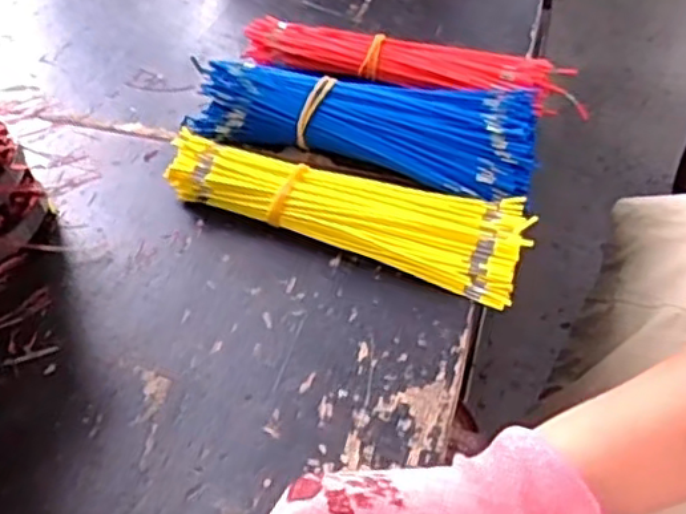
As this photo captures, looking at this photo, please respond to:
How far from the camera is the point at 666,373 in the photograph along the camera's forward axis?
1.142 ft

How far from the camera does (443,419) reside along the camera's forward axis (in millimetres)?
427

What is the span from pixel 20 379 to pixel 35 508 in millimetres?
83

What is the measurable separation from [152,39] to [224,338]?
1.093 feet

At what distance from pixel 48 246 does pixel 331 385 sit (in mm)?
212

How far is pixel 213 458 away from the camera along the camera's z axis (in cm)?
42.5

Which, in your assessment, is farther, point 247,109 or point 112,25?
point 112,25

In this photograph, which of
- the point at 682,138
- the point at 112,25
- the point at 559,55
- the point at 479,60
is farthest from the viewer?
the point at 559,55

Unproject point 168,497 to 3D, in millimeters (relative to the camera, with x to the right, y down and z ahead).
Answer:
(-88, 122, 413)

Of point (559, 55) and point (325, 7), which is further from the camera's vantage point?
point (559, 55)

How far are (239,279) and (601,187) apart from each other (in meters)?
0.95

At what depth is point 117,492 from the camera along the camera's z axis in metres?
0.42

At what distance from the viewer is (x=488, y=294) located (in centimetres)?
47.3

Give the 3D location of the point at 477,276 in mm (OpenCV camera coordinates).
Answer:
(81, 12, 476)

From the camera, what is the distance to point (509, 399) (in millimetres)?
1064

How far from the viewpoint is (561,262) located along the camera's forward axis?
3.971 feet

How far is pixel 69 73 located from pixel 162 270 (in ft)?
0.77

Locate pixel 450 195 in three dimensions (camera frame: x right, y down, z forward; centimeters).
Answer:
(7.0, -4.0, 51.1)

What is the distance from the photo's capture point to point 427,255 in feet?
1.60

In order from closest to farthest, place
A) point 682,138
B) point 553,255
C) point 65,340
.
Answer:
1. point 65,340
2. point 553,255
3. point 682,138

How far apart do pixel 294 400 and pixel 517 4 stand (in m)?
0.43

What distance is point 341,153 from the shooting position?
55.3 centimetres

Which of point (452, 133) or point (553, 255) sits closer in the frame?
point (452, 133)
